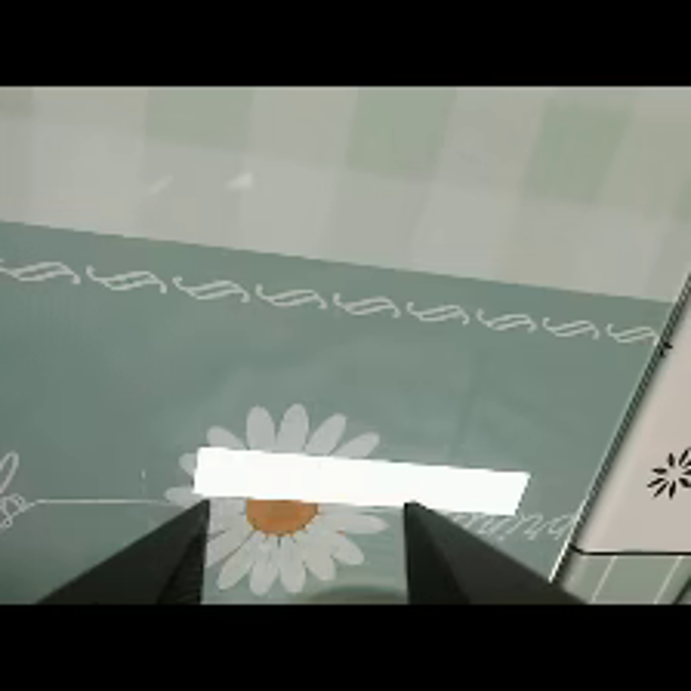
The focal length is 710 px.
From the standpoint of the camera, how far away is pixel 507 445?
405mm

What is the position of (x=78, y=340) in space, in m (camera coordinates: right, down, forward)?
(-0.101, -0.020, 0.321)

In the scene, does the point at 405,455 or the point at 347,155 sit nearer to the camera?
the point at 347,155

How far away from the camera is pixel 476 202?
0.33 metres

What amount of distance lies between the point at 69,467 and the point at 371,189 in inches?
7.88

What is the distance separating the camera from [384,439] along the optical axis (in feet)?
1.26

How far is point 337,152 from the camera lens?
0.30 meters

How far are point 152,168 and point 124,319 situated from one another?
0.228ft

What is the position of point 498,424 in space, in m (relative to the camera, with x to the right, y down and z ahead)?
(0.111, 0.023, 0.396)

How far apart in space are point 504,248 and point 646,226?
0.07 meters

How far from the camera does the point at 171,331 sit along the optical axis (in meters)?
0.33

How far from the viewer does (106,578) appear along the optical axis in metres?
0.14

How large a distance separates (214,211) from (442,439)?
181 mm

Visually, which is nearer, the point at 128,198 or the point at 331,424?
the point at 128,198

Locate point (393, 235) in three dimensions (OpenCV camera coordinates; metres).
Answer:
(0.043, -0.069, 0.328)

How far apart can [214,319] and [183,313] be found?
0.01 metres

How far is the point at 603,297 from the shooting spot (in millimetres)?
369

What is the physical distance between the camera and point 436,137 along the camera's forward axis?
1.014 feet

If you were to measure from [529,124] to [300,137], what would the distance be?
10.4cm

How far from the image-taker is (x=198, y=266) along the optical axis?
31.5cm
